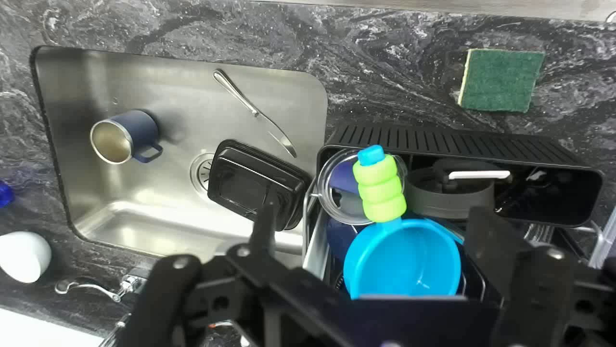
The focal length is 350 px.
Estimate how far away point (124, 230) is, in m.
0.784
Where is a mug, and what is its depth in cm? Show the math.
Location: (125, 134)
Opposite edges: (117, 115), (131, 156)
Apparent size = √((131 − 117)² + (156 − 115)²) = 43 px
Actual size ≈ 8.3 cm
Distance = focal length × actual size ÷ apparent size = 350 × 8.3 ÷ 43 = 67.6 cm
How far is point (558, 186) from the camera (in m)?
0.371
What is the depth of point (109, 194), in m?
0.841
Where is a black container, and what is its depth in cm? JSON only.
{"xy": [255, 180], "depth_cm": 70.8}
